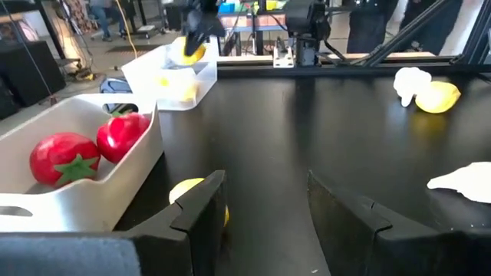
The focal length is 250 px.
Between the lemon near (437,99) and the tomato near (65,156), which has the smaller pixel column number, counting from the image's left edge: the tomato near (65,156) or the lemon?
the tomato
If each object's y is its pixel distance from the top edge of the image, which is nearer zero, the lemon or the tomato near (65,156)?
the lemon
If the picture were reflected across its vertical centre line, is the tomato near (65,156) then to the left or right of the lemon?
right
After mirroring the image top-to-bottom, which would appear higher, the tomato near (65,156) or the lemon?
the tomato
